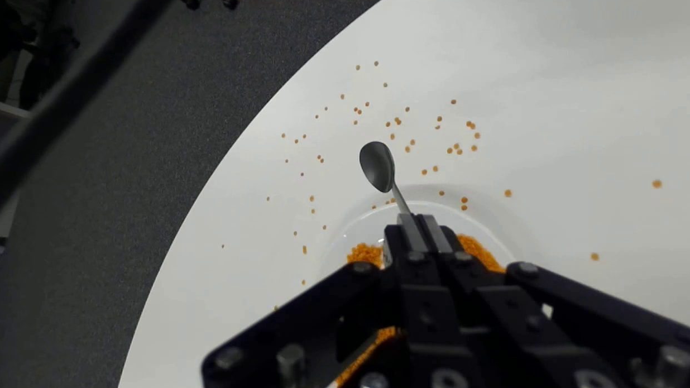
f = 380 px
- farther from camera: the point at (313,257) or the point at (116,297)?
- the point at (116,297)
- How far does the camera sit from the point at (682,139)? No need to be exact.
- approx. 23 cm
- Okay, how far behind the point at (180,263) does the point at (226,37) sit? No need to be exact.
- approx. 146 cm
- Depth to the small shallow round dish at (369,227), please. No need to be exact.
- approx. 33 cm
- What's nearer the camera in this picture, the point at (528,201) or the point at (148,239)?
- the point at (528,201)
